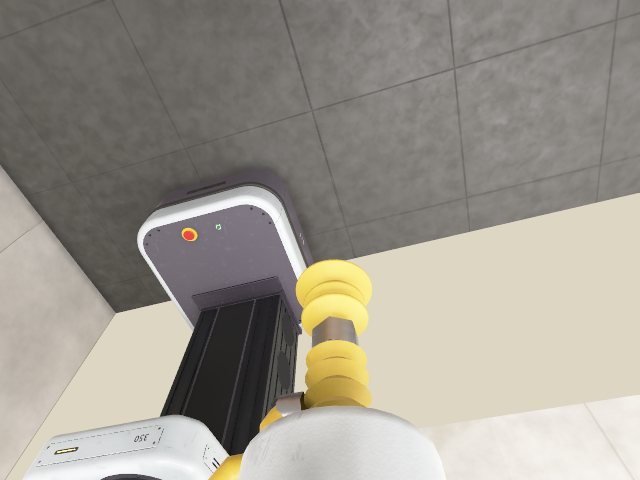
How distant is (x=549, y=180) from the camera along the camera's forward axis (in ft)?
4.379

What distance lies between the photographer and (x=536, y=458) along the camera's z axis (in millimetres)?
1865

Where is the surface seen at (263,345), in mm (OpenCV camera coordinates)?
(-164, 305, 1095)

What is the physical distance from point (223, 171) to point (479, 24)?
2.992 feet

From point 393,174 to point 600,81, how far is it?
26.57 inches

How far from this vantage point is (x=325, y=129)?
1.245 metres

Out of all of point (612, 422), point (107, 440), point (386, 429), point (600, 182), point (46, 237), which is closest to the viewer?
point (386, 429)

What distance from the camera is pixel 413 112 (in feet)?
3.981

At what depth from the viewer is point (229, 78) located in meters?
1.164

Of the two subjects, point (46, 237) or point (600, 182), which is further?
point (46, 237)

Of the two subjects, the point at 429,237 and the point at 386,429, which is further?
the point at 429,237

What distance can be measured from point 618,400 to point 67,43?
283.7 cm

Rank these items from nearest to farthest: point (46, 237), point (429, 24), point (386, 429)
point (386, 429) < point (429, 24) < point (46, 237)

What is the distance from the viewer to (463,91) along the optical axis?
1178 mm

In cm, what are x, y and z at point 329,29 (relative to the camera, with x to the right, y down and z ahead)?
(2.7, -60.7, 109.1)

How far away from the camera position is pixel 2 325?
1.201m

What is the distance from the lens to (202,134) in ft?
4.125

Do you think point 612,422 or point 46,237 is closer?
point 46,237

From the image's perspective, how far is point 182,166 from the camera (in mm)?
1318

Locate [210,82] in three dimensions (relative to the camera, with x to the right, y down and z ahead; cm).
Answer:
(-33.9, -48.7, 117.0)

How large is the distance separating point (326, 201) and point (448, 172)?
1.444 ft

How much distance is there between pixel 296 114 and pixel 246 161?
0.783 ft

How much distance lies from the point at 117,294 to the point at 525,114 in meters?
1.713
